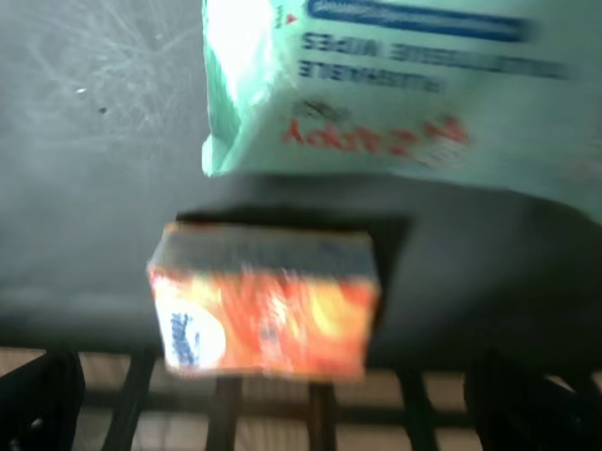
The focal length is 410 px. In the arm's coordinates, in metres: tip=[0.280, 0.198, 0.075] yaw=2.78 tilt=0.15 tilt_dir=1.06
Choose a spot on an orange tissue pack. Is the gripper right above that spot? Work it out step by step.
Orange tissue pack: at (265, 292)
Where the gripper would land: (270, 260)
Error right in the image: about -0.002 m
Error up in the image: about -0.008 m
Image right, in the arm's axes = (cos(yaw), sin(yaw)) = (cos(2.78), sin(2.78)) = (-0.935, 0.354)
Image up, in the arm's axes = (-sin(yaw), cos(yaw)) = (-0.354, -0.935)
Move = error right * image right + error up * image up = -0.002 * (-0.935, 0.354) + (-0.008) * (-0.354, -0.935) = (0.005, 0.007) m
Goal = tip + move = (0.280, 0.198) + (0.005, 0.007) = (0.285, 0.205) m
Distance to move = sqrt(0.005^2 + 0.007^2) = 0.009 m
Lined up (within 0.02 m)? 0.009 < 0.02, so yes
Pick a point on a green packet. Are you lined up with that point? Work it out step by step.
Green packet: at (488, 93)
Where the gripper would land: (270, 260)
Error right in the image: about 0.049 m
Error up in the image: about 0.055 m
Image right, in the arm's axes = (cos(yaw), sin(yaw)) = (cos(2.78), sin(2.78)) = (-0.935, 0.354)
Image up, in the arm's axes = (-sin(yaw), cos(yaw)) = (-0.354, -0.935)
Move = error right * image right + error up * image up = 0.049 * (-0.935, 0.354) + 0.055 * (-0.354, -0.935) = (-0.065, -0.034) m
Goal = tip + move = (0.280, 0.198) + (-0.065, -0.034) = (0.215, 0.164) m
Distance to move = sqrt((-0.065)^2 + (-0.034)^2) = 0.073 m
Lined up (within 0.02 m)? 0.073 >= 0.02, so no
